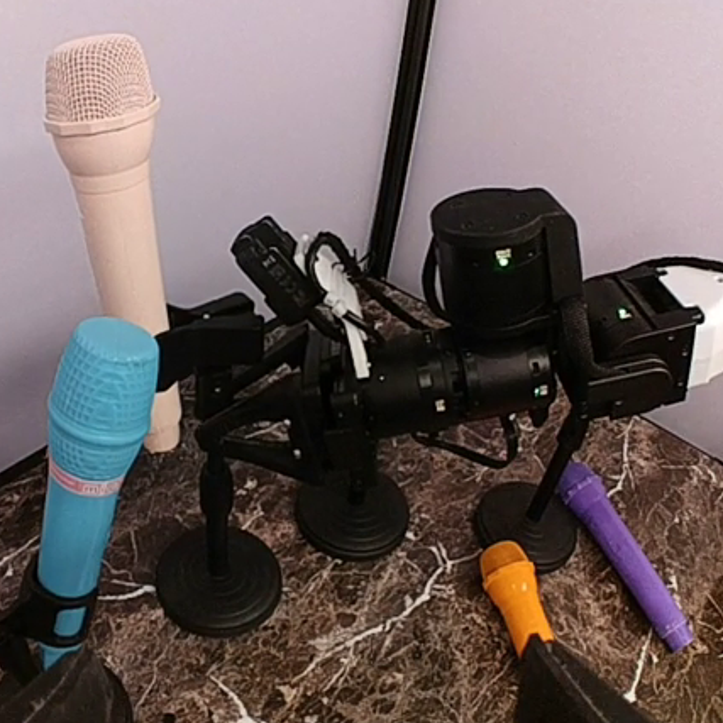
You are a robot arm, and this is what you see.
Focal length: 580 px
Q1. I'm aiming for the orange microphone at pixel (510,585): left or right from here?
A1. Right, that's it.

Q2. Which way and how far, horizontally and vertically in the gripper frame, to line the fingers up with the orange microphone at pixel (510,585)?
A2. Move 179 millimeters right and 265 millimeters down.

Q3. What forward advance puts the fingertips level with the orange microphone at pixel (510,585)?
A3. Roughly 285 millimeters.

